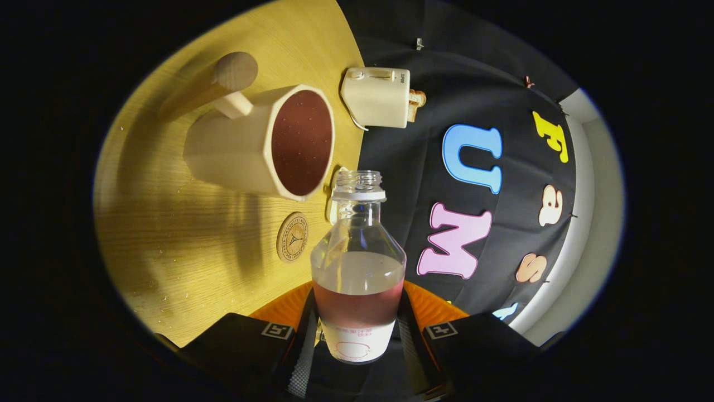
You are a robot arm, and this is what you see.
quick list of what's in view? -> bottle, cup with wooden handle, toaster, round wooden disc, colourful letters, gripper jaws
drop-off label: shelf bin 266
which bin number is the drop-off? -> The drop-off is shelf bin 266.
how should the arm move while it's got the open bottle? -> Keep it upright and move slowly so the liquid doesn't spill out of the uncapped top.
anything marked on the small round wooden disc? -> Yes, it has a dark circular design with a ring around its edge.
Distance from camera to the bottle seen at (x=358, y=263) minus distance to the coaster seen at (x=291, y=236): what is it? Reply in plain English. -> Roughly -7.7 inches.
